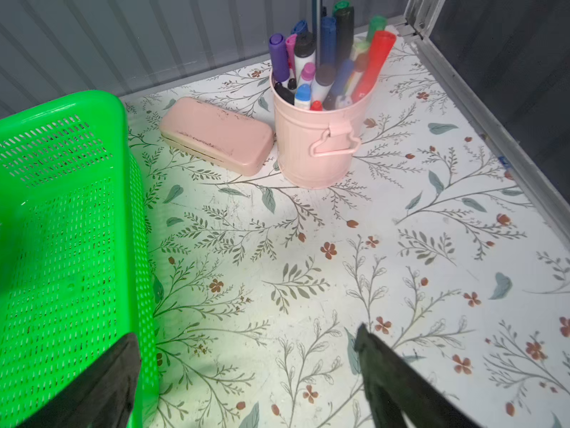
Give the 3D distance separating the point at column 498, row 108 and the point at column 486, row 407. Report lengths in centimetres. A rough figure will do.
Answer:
33 centimetres.
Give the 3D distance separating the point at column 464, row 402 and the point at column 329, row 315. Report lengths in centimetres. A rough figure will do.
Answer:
11 centimetres.
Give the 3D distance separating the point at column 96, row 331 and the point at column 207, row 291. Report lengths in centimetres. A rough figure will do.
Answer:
12 centimetres.
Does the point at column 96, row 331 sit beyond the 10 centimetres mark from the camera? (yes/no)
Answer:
Yes.
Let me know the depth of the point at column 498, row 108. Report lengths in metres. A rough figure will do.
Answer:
0.36 metres.
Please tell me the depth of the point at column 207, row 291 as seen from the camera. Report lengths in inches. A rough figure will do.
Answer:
10 inches.
